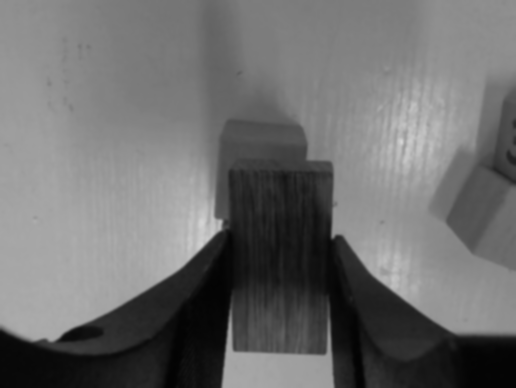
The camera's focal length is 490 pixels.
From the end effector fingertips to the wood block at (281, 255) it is 8 mm.
